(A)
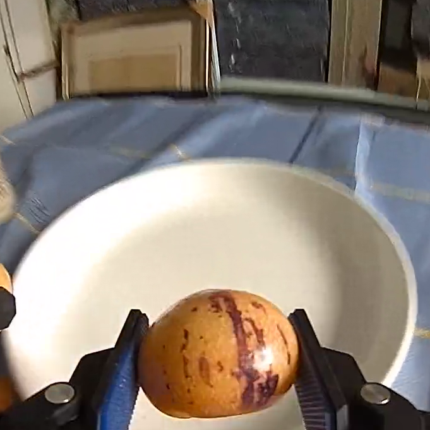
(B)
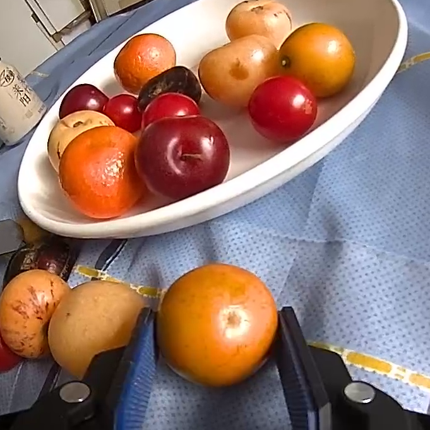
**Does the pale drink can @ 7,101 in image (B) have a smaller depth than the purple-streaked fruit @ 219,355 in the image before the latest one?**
No.

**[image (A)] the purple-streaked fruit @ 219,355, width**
4.3 cm.

